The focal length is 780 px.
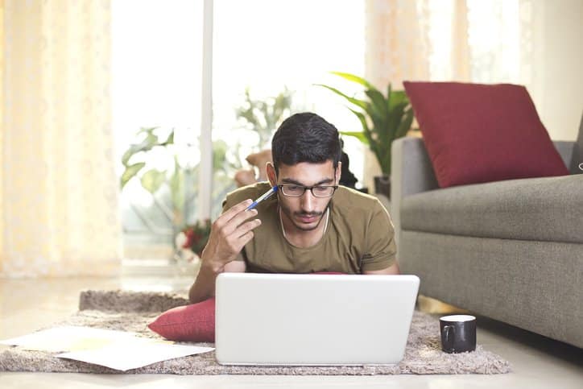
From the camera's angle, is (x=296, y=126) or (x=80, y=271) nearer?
(x=296, y=126)

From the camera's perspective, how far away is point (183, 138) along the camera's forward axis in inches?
197

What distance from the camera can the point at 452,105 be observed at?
3.13 meters

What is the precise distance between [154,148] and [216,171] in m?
0.42

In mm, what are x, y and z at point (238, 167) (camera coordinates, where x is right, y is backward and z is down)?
(-338, -4977, -175)

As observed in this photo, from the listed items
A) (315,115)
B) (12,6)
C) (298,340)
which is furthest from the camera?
(12,6)

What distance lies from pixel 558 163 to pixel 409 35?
2.01m

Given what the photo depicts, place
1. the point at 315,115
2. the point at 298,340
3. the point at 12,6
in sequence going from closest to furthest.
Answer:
1. the point at 298,340
2. the point at 315,115
3. the point at 12,6

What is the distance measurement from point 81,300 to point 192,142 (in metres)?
2.22

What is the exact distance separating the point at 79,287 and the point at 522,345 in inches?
98.6

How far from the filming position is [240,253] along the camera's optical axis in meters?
2.19

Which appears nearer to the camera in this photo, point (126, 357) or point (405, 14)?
point (126, 357)

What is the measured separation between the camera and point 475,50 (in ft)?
15.5

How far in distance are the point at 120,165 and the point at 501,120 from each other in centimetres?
265

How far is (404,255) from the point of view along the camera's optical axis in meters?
3.33

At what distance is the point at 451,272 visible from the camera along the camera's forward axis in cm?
274

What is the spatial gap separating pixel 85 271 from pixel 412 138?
2.35m

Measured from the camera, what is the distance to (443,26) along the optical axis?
478 centimetres

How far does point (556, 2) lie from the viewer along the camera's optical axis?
4297 mm

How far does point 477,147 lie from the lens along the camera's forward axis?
2988 millimetres

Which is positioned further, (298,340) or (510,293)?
(510,293)

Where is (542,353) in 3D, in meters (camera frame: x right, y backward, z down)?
(0.70, -2.18, 0.45)

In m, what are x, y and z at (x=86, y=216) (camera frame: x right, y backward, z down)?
(-1.25, -4.74, 0.13)
